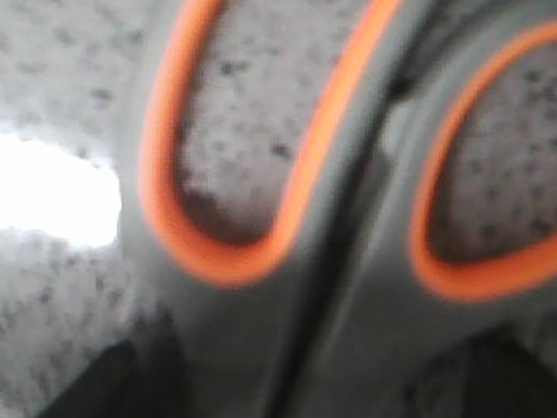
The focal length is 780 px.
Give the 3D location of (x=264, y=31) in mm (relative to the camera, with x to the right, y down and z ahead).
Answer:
(-2, -26, 114)

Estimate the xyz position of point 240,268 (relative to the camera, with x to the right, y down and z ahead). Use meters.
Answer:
(-0.005, 0.008, 0.110)

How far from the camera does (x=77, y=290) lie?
0.406 feet

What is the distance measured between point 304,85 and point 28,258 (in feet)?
0.164

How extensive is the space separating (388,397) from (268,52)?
0.054 metres

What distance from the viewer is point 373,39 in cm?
10.2

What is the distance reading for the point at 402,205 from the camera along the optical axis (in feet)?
0.354

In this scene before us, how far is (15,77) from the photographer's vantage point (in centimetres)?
11.7

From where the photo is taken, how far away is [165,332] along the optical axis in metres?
0.121

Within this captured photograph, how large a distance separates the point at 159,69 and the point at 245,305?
0.114ft

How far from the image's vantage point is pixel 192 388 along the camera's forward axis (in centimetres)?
11.8

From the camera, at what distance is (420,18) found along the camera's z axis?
0.334 ft

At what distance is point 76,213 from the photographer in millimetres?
121

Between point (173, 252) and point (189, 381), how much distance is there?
0.021 meters

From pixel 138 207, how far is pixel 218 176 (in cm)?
1.4

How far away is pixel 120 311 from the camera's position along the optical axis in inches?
4.90

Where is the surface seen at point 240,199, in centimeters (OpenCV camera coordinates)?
(-0.6, -0.1, 12.0)

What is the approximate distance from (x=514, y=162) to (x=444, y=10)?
0.026 m
